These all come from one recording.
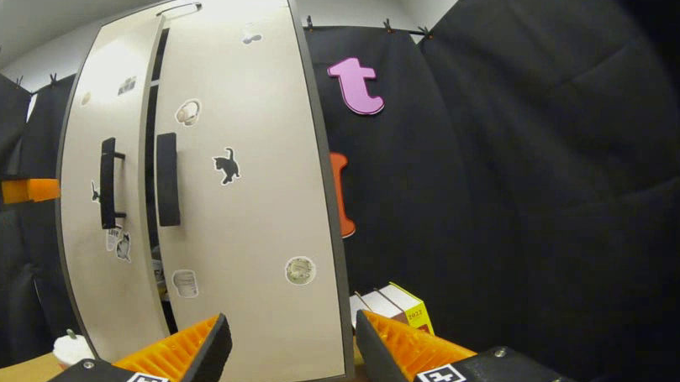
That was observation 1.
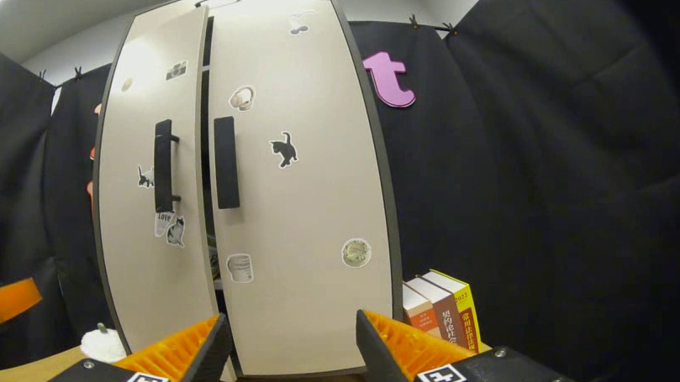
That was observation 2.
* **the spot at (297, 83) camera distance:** 394 millimeters
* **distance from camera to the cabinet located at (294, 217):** 361 millimeters
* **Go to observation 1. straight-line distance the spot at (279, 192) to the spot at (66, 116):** 477 millimeters
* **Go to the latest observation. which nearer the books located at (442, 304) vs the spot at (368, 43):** the books located at (442, 304)
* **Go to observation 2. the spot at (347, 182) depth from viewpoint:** 381 millimeters
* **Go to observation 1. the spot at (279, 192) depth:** 362 millimeters
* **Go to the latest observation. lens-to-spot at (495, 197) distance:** 889 millimeters
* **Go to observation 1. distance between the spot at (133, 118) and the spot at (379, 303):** 517 millimeters
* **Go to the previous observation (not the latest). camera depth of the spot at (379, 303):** 431 millimeters
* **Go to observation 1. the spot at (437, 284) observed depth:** 860 millimeters
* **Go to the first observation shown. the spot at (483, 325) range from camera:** 782 millimeters
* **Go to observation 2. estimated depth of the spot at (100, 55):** 803 millimeters
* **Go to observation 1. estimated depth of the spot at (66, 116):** 299 millimeters
